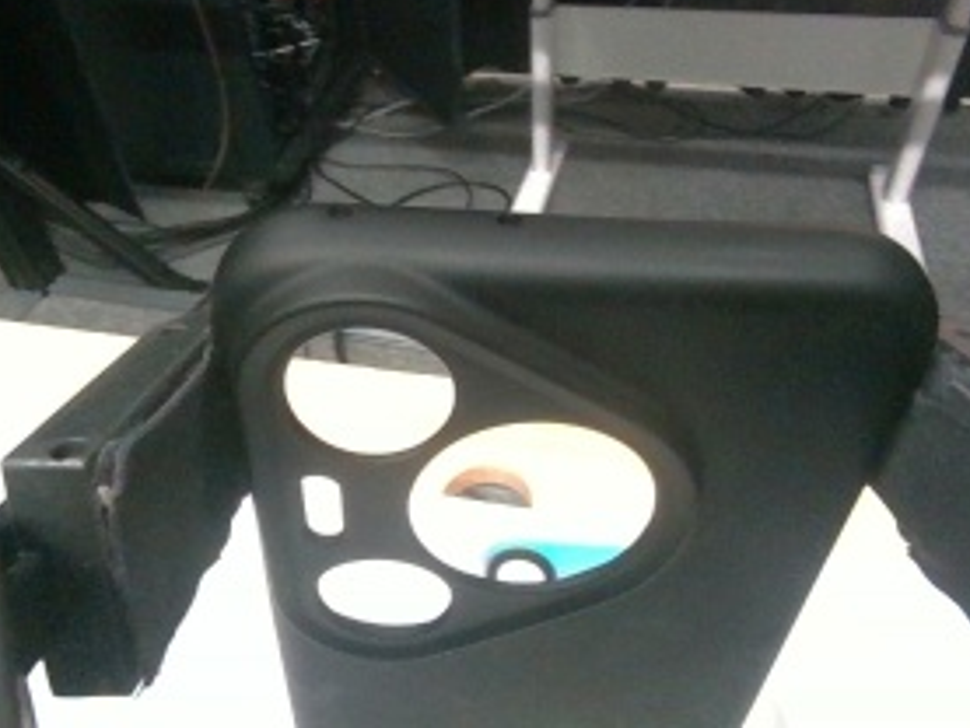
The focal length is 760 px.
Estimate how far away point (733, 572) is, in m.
0.094
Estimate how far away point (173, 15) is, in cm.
137.1
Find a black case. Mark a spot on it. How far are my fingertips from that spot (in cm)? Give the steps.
Where the fingertips would meet: at (538, 350), depth: about 11.2 cm
Black case: at (723, 344), depth: about 7.9 cm
Forward = object depth - fingertip depth = 7.9 - 11.2 = -3.3 cm
Right of the fingertips: about 1.7 cm
Down from the fingertips: about -0.3 cm
Total distance = sqrt(forward^2 + right^2 + down^2) = sqrt((-3.3)^2 + 1.7^2 + (-0.3)^2) = 3.7 cm
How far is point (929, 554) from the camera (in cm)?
8.3
